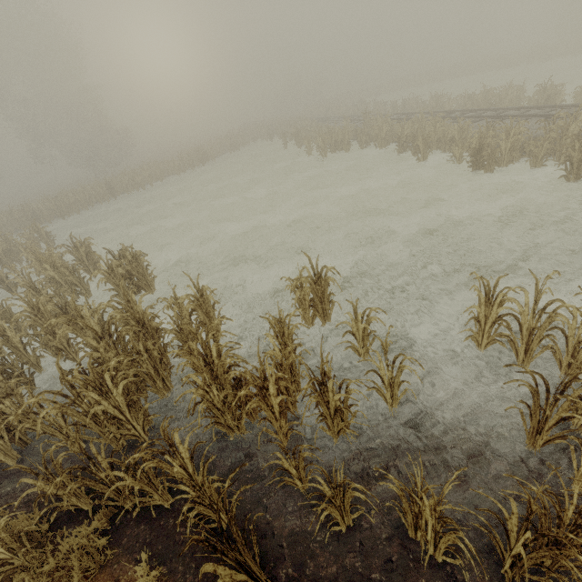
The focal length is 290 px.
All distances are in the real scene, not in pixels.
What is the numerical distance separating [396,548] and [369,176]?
1557cm

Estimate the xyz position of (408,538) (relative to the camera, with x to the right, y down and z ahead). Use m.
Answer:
(1.33, 2.81, 3.29)

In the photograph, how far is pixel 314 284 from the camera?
5852 millimetres

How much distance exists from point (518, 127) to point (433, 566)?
46.4ft

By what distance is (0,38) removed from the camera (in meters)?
29.3

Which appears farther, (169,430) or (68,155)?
(68,155)

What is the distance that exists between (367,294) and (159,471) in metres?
5.56

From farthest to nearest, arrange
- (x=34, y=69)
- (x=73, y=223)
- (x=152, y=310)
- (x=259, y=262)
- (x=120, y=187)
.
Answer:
1. (x=34, y=69)
2. (x=120, y=187)
3. (x=73, y=223)
4. (x=259, y=262)
5. (x=152, y=310)

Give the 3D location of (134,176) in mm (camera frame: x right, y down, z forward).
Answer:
(-14580, -10607, 27047)

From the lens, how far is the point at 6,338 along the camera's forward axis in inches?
271

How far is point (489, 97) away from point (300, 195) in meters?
14.5

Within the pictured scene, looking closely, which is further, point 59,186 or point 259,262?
point 59,186

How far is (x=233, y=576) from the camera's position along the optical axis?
261 cm

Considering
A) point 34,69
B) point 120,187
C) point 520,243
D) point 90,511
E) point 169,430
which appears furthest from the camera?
point 34,69

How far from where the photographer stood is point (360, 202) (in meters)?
12.8

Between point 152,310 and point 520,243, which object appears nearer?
point 520,243

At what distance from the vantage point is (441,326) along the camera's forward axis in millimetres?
5855

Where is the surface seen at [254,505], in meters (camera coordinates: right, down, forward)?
(-0.50, 2.89, 3.92)

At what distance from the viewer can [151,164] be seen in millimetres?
30438

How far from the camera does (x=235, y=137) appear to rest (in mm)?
33000

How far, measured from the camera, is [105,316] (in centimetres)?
944
